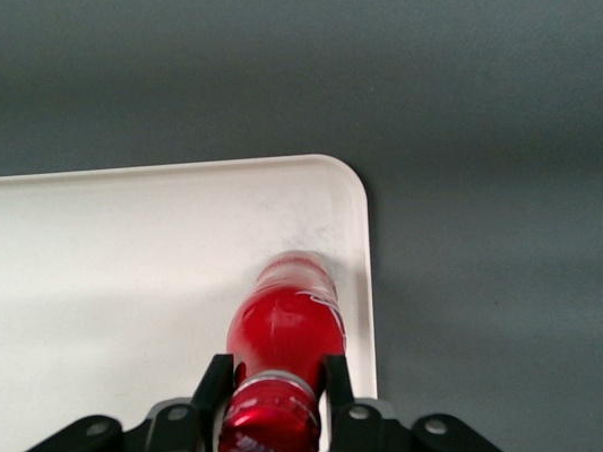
**How far off is the cream-white tray at x=104, y=276 from whoever took this picture (cm)?**
30.4 cm

**At what distance from the camera does the surface at x=372, y=311 appear (cm)?**
29.4 cm

**Tell me the distance from the camera to the bottle at x=281, y=377. Report lengths in cm.**
12.0 cm

**Looking at this photo, is the surface at x=552, y=130 farther from the camera than the surface at x=168, y=403? Answer yes or no.**
Yes

**Need depth of the surface at x=474, y=29 from the camera. Report lengths in cm.**
29.6 cm

**What's the distance from my viewpoint to the surface at x=595, y=198 (cm)?**
29.1 cm

